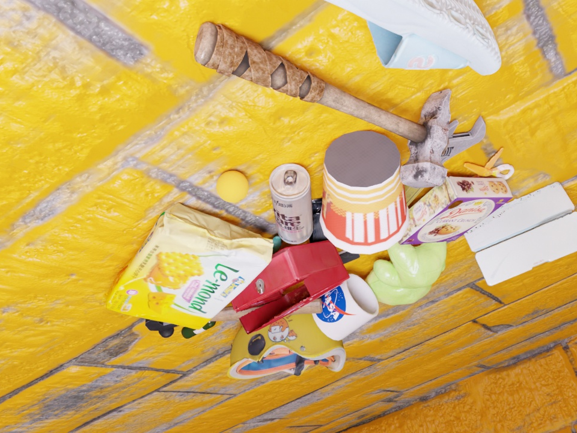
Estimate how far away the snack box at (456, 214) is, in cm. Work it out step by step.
Endpoints: (402, 244), (495, 177)
Actual size ≈ 18.7 cm
Size in pixels = √((495 - 402)² + (244 - 177)²) = 115 px
Focal length ≈ 550 px
Distance from the camera = focal length × actual size / size in pixels = 550 × 18.7 / 115 = 89.4 cm
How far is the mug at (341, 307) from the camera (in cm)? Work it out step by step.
Endpoints: (319, 329), (371, 289)
Actual size ≈ 12.3 cm
Size in pixels = √((371 - 319)² + (329 - 289)²) = 66 px
Distance from the camera = focal length × actual size / size in pixels = 550 × 12.3 / 66 = 102.5 cm
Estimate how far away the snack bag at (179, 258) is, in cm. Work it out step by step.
Endpoints: (106, 305), (272, 241)
Actual size ≈ 25.5 cm
Size in pixels = √((272 - 106)² + (305 - 241)²) = 178 px
Distance from the camera = focal length × actual size / size in pixels = 550 × 25.5 / 178 = 78.8 cm
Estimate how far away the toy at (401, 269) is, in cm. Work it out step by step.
Endpoints: (368, 274), (440, 273)
Actual size ≈ 13.9 cm
Size in pixels = √((440 - 368)² + (274 - 273)²) = 72 px
Distance from the camera = focal length × actual size / size in pixels = 550 × 13.9 / 72 = 106.2 cm
